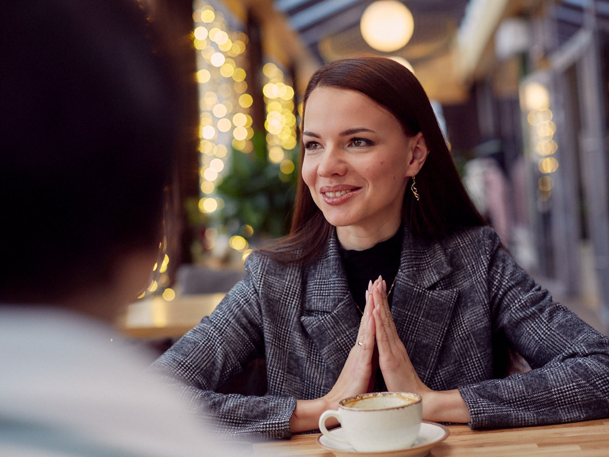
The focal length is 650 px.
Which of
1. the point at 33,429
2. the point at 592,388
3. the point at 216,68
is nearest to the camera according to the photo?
the point at 33,429

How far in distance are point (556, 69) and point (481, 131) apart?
7.39m

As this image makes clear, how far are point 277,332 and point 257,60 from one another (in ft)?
23.6

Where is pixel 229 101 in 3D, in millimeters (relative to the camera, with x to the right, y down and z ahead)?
(-813, -1381, 7110)

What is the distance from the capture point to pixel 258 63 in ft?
27.3

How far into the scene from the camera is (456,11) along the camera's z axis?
1199 cm

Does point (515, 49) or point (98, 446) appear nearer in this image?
point (98, 446)

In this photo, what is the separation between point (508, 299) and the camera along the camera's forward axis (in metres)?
1.46

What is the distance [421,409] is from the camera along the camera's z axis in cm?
95

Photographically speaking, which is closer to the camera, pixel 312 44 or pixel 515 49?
pixel 515 49

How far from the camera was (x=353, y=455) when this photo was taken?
952mm

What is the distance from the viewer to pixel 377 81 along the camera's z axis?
1502 mm

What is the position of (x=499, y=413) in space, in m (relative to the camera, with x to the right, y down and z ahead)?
(0.35, 0.33, 1.17)

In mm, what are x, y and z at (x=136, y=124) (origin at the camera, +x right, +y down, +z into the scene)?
(-114, -71, 447)

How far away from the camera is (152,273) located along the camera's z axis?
0.50 metres

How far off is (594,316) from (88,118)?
21.2 ft

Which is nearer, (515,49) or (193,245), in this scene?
(193,245)

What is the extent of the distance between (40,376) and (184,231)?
16.6ft

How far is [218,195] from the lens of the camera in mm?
5154

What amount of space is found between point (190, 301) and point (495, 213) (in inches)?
290

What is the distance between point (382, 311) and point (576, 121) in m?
6.66

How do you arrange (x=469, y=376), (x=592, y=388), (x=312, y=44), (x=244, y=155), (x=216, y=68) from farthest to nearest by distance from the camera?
(x=312, y=44)
(x=216, y=68)
(x=244, y=155)
(x=469, y=376)
(x=592, y=388)

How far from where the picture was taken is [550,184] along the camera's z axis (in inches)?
312
